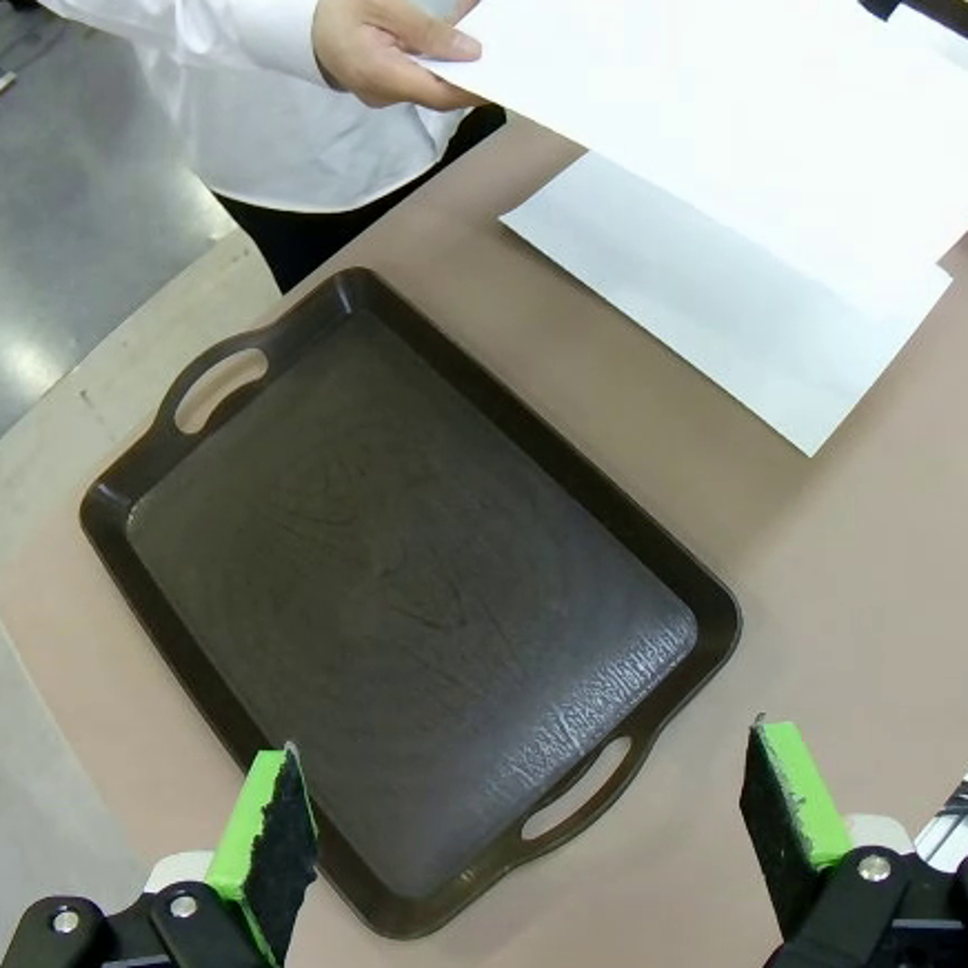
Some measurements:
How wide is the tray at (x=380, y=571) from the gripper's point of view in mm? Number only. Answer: 292
